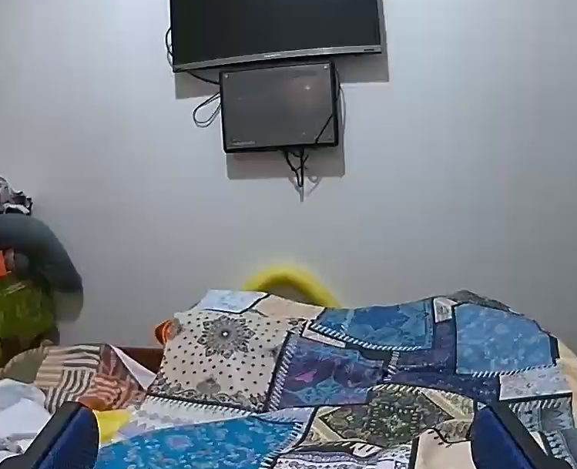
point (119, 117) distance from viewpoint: 5.7 ft.
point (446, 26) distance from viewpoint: 4.9 ft.
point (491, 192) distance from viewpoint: 5.2 ft.
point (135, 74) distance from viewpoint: 5.6 ft.
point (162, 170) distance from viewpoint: 5.8 ft.
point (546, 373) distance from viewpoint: 2.4 ft.
